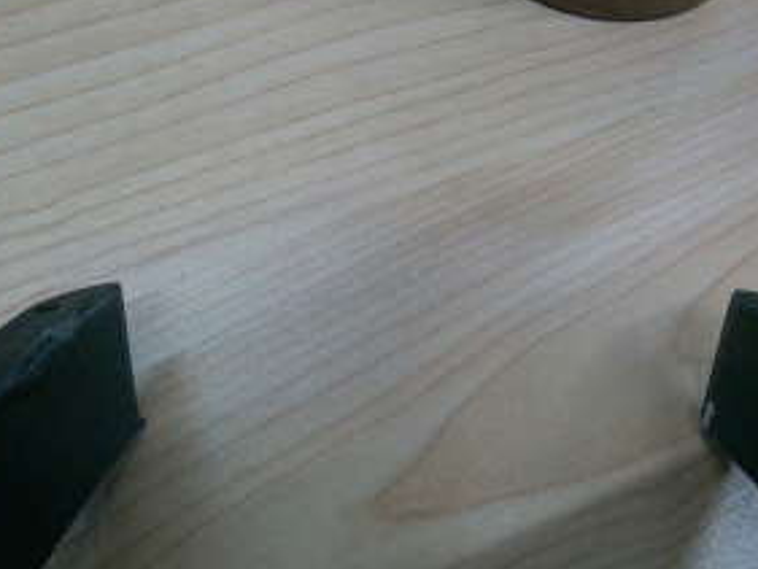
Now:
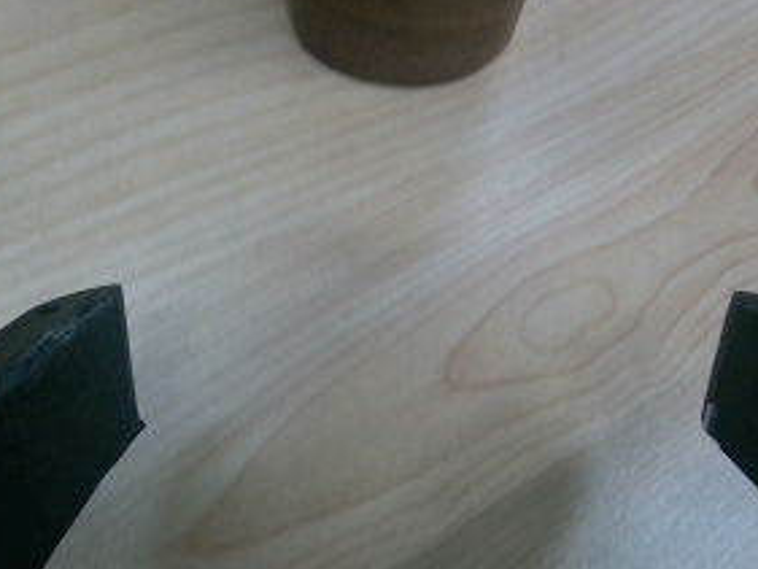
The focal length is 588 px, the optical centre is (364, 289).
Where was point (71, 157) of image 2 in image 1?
[245, 74]
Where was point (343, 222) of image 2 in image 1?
[547, 162]
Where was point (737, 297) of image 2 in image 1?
on the gripper
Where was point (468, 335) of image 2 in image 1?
[698, 301]
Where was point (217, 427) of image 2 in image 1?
[409, 376]
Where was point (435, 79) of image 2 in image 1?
[650, 12]
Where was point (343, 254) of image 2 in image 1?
[548, 198]
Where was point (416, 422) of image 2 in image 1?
[641, 394]
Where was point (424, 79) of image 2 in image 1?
[638, 11]
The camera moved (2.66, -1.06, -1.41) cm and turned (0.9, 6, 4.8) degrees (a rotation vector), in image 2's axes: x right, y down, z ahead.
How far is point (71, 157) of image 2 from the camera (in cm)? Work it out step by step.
Same point in image 1: (245, 74)
Lens distortion: small
Without the rotation = (245, 74) rotated by (-0.9, -6, -4.8) degrees = (162, 92)
Parallax in x = 162 - 71 = 91 px
Pixels from centre = 162 - 364 = -202 px
Depth = (focal length * move right - pixels from centre * move ahead) / parallax = (588 * 2.66 - (-202) * (-1.41)) / 91 = (1564.08 - 284.82) / 91 = 1279.26 / 91 = 14.1 cm
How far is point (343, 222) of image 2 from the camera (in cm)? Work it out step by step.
Same point in image 1: (547, 162)
Lens distortion: small
Without the rotation = (547, 162) rotated by (-0.9, -6, -4.8) degrees = (470, 163)
Parallax in x = 470 - 343 = 127 px
Pixels from centre = 470 - 364 = 106 px
Depth = (focal length * move right - pixels from centre * move ahead) / parallax = (588 * 2.66 - 106 * (-1.41)) / 127 = (1564.08 - (-149.46)) / 127 = 1713.54 / 127 = 13.5 cm
